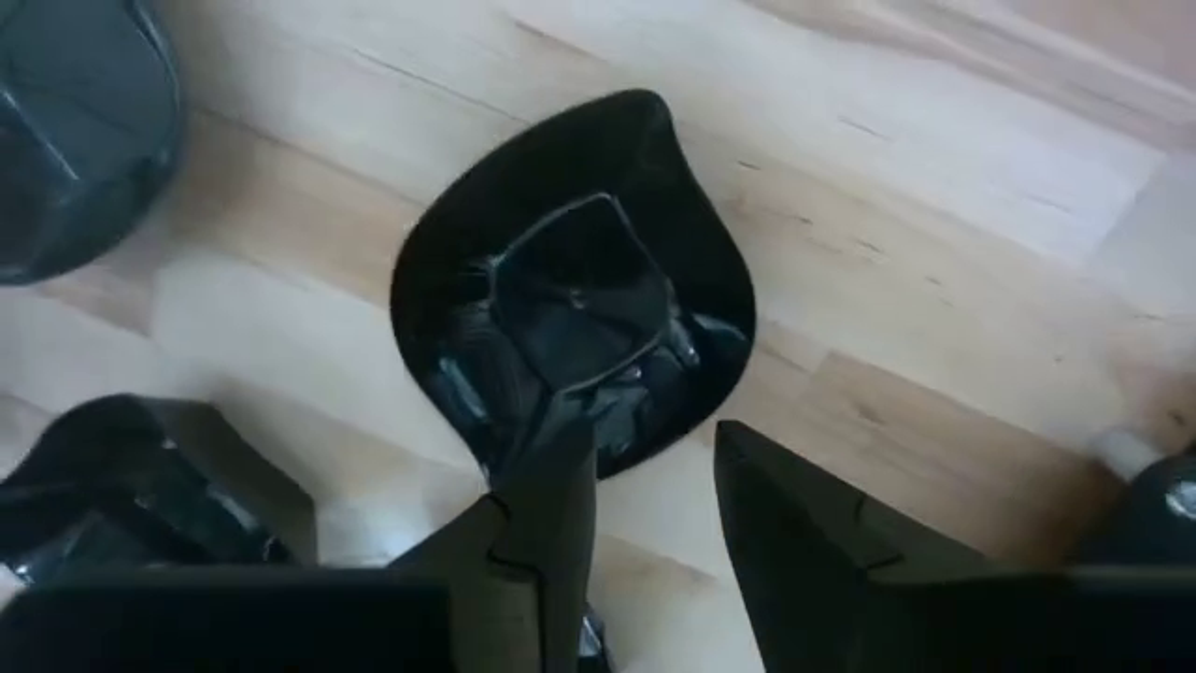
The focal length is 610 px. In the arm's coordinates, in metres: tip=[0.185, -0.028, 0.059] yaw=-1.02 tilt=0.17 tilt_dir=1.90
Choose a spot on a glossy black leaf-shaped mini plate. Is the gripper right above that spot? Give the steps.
Glossy black leaf-shaped mini plate: pixel (574, 300)
Where the gripper would land: (673, 353)
Gap right in the image ≈ -0.024 m
Gap up in the image ≈ 0.014 m
Image right, in the arm's axes = (cos(yaw), sin(yaw)) = (cos(-1.02), sin(-1.02)) = (0.523, -0.852)
Image up, in the arm's axes = (-sin(yaw), cos(yaw)) = (0.852, 0.523)
Move = gap right × image right + gap up × image up = -0.024 × (0.523, -0.852) + 0.014 × (0.852, 0.523) = (-0.001, 0.028) m
Target = tip + move = (0.185, -0.028) + (-0.001, 0.028) = (0.184, 0.000) m
Distance to move = √((-0.001)² + 0.028²) = 0.028 m
Lined up (within 0.02 m)? 0.028 ≥ 0.02, so no
